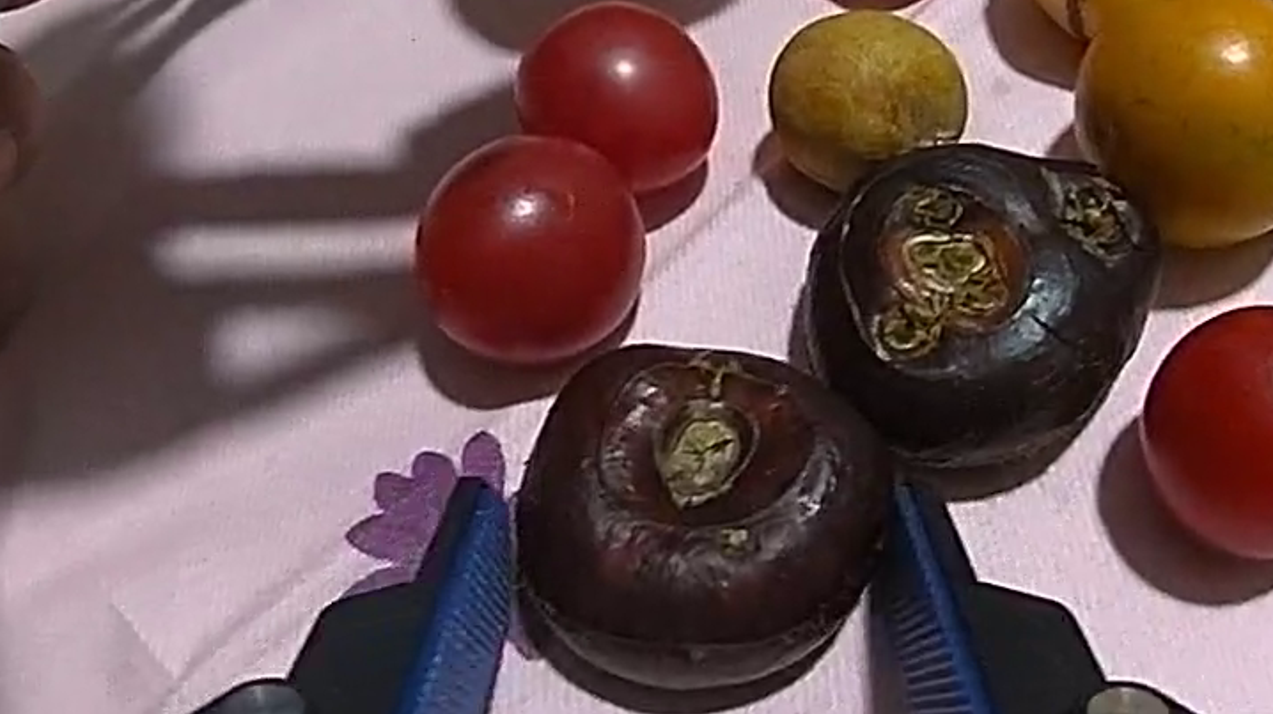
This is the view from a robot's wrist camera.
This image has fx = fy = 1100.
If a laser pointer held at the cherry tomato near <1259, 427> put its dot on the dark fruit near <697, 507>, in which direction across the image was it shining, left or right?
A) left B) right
A)
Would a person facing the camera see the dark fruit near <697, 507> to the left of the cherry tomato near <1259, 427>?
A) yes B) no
B)
